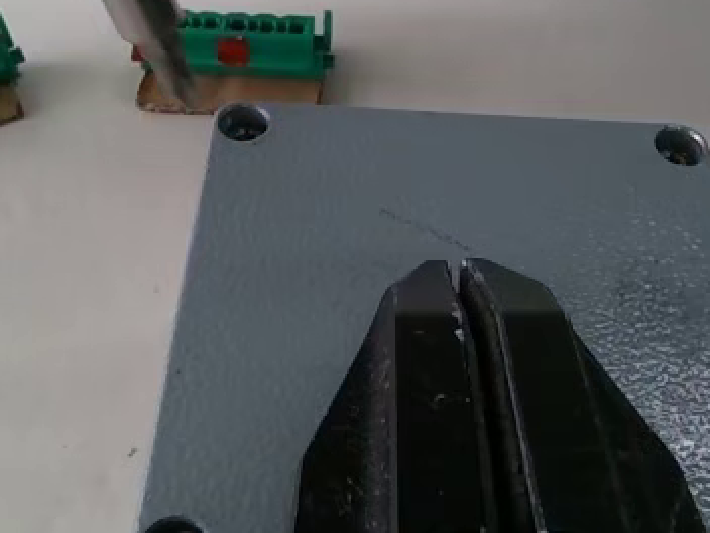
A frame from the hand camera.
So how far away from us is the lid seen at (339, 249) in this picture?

11.0 cm

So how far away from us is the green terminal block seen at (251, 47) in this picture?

19.4 cm

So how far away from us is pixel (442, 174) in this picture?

11.7 cm

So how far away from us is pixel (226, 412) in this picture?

9.6 cm

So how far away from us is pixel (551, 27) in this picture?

22.5 cm

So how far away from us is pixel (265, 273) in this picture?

10.8 cm

